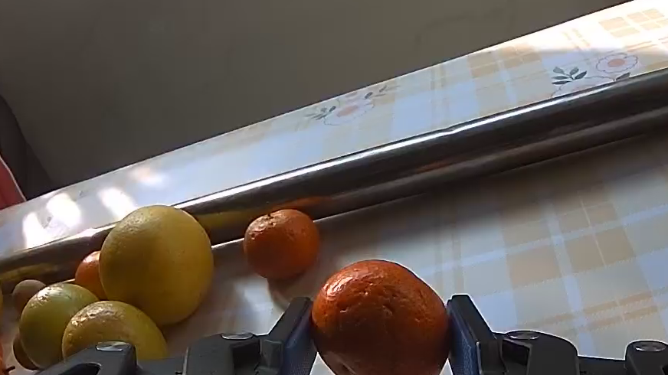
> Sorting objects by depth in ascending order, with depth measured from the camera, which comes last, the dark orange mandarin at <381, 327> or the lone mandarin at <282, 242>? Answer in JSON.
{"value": "the lone mandarin"}
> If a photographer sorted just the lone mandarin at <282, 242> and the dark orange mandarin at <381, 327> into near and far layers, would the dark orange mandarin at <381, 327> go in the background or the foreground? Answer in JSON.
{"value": "the foreground"}
